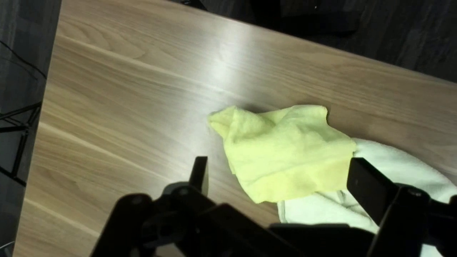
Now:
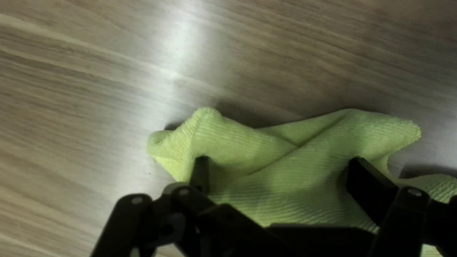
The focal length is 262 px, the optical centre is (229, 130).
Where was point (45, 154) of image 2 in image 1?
[160, 125]
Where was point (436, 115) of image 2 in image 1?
[337, 106]
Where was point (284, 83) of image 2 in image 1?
[267, 92]
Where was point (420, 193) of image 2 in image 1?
on the gripper
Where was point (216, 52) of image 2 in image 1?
[237, 79]
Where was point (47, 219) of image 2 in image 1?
[158, 157]
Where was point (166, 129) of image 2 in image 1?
[214, 113]
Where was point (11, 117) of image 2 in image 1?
[147, 108]
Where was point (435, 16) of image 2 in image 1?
[333, 62]
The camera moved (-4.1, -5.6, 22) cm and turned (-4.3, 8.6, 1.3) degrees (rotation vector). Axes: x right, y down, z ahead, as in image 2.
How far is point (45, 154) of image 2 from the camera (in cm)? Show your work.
In image 1: (160, 125)
Lens distortion: small
Corrected for the turn = (160, 125) rotated by (4.3, -8.6, -1.3) degrees = (115, 107)
Shift in x = 115 - 45 = 70 px
Pixels from centre = 115 - 229 = -114 px
Depth = (focal length * move right - pixels from centre * move ahead) / shift = (262 * (-4.1) - (-114) * 22) / 70 = (-1074.2 - (-2508)) / 70 = 1433.8 / 70 = 20.5 cm
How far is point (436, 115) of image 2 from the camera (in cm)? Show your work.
In image 1: (337, 106)
Lens distortion: small
Corrected for the turn = (337, 106) rotated by (4.3, -8.6, -1.3) degrees = (293, 86)
Shift in x = 293 - 436 = -143 px
Pixels from centre = 293 - 229 = 64 px
Depth = (focal length * move right - pixels from centre * move ahead) / shift = (262 * (-4.1) - 64 * 22) / (-143) = (-1074.2 - 1408) / (-143) = -2482.2 / (-143) = 17.4 cm
